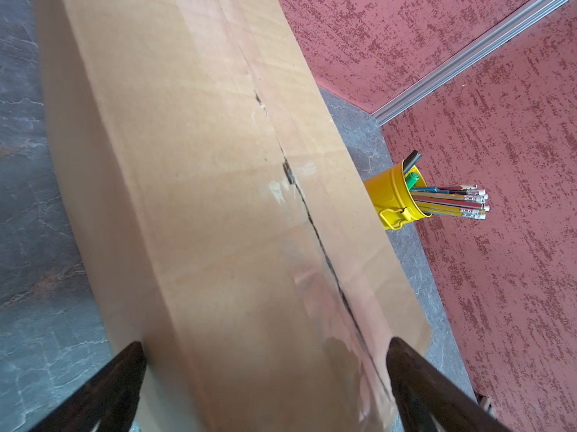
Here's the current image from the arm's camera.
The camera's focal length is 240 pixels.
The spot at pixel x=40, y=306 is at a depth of 6.0 in.
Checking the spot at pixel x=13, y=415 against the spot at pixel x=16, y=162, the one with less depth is the spot at pixel x=13, y=415.
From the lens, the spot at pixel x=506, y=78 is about 23.6 in away.
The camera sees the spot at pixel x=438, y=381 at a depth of 3.0 in.
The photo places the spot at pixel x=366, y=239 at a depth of 5.9 in.
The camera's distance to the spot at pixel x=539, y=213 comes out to 22.1 in.
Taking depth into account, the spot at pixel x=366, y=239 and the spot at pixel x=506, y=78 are 27.6 in apart.
